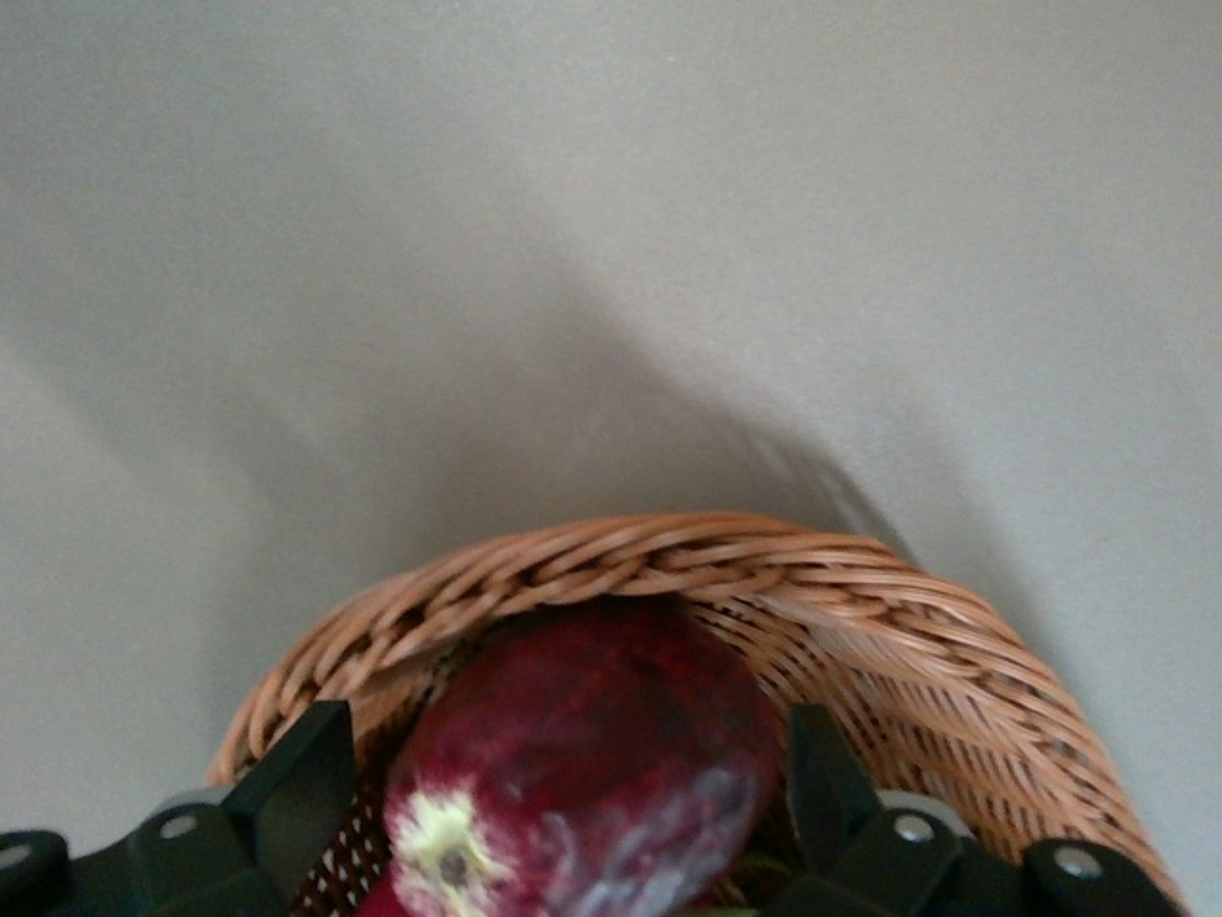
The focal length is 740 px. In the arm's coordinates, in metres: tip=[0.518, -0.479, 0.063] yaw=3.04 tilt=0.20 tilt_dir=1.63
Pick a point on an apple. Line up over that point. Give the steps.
Apple: at (583, 765)
Spot straight below the gripper: (570, 746)
Gap right in the image ≈ 0.003 m
Gap up in the image ≈ 0.003 m
Image right, in the arm's axes = (cos(yaw), sin(yaw)) = (cos(3.04), sin(3.04)) = (-0.995, 0.101)
Image up, in the arm's axes = (-sin(yaw), cos(yaw)) = (-0.101, -0.995)
Move = gap right × image right + gap up × image up = 0.003 × (-0.995, 0.101) + 0.003 × (-0.101, -0.995) = (-0.003, -0.003) m
New position = tip + move = (0.518, -0.479) + (-0.003, -0.003) = (0.515, -0.482) m
Distance to move = √((-0.003)² + (-0.003)²) = 0.004 m
Lined up to begin with (within 0.02 m)? 0.004 < 0.02, so yes
